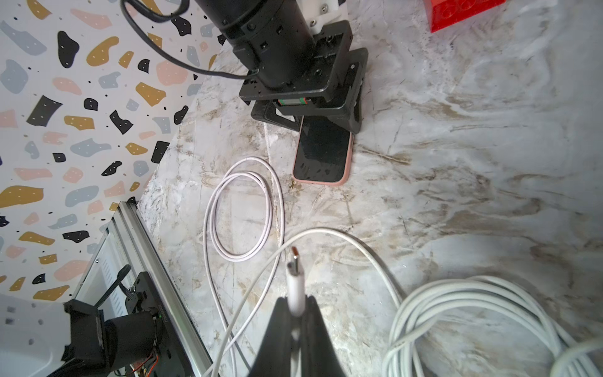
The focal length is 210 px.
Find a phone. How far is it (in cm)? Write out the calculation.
Position in the image: (323, 153)
Endpoints: (297, 148), (352, 154)
Size in the image = sqrt((352 - 297)^2 + (154 - 148)^2) = 55 px
Physical size ≈ 7.0 cm
Depth = focal length * physical size / size in the image = 210 * 7.0 / 55 = 26.7 cm
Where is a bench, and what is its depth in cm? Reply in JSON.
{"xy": [457, 182], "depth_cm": 19.5}
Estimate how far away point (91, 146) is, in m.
0.432
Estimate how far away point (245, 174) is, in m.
0.318
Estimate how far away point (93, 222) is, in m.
0.496
